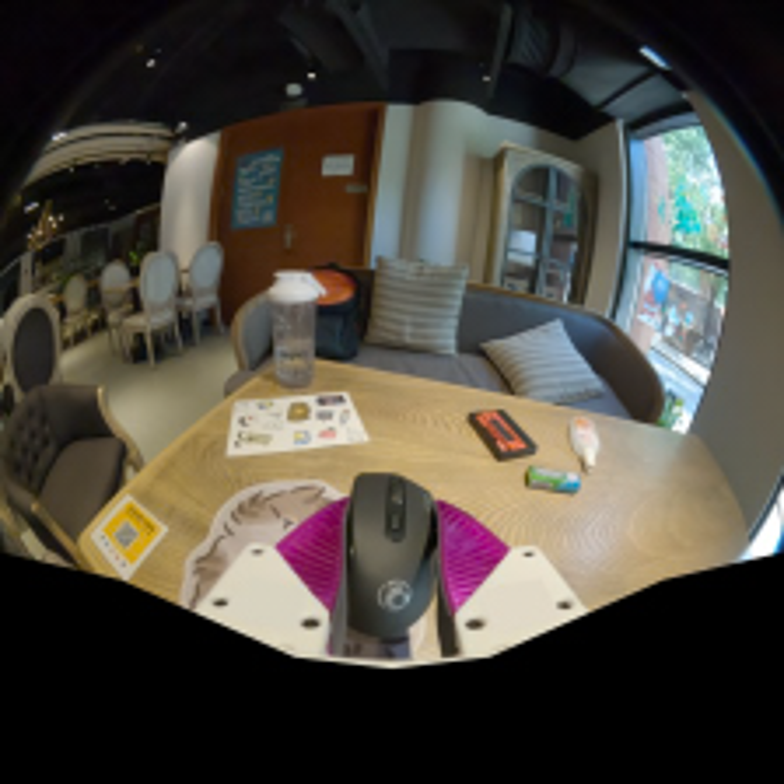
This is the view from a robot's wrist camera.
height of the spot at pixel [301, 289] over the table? 19.9 cm
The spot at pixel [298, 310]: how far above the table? 16.2 cm
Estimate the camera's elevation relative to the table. 30.0 cm
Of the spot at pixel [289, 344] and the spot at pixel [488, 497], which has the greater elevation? The spot at pixel [289, 344]
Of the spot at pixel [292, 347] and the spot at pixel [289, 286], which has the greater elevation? The spot at pixel [289, 286]
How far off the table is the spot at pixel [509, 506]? 0.0 cm
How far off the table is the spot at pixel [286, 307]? 16.8 cm
